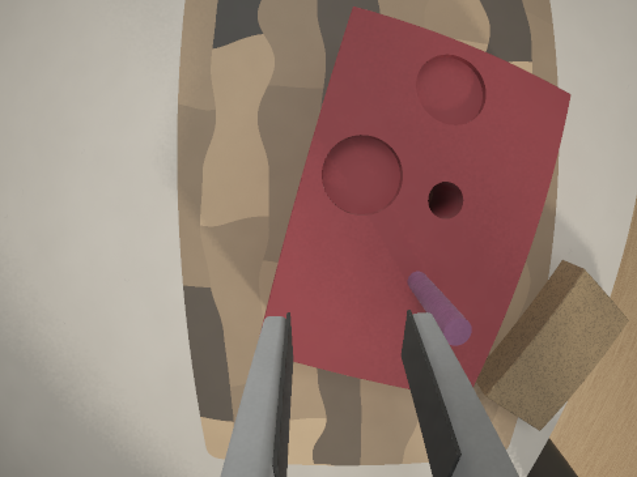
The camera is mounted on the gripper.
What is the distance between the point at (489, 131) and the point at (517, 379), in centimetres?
about 16.3 cm

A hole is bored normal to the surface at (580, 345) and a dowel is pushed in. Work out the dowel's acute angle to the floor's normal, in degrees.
about 0 deg

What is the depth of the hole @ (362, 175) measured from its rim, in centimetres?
about 0.7 cm

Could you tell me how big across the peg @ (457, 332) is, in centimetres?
about 1.0 cm

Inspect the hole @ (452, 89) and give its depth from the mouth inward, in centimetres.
about 0.5 cm

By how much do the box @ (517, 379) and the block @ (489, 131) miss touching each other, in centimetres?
about 3.0 cm

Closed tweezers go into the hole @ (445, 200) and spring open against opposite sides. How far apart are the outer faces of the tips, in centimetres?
about 1.8 cm

